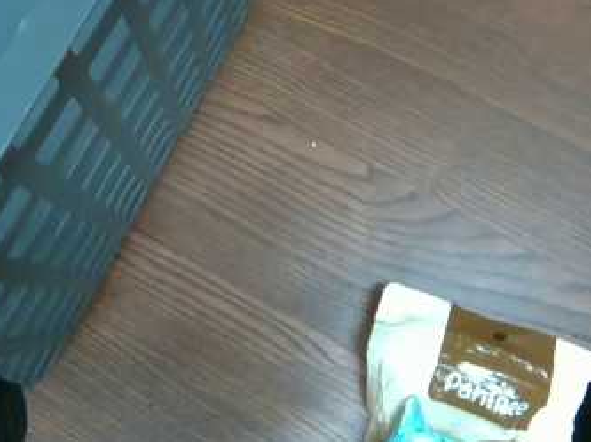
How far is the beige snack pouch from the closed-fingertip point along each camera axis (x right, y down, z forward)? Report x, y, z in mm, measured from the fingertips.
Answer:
121, 75, 260
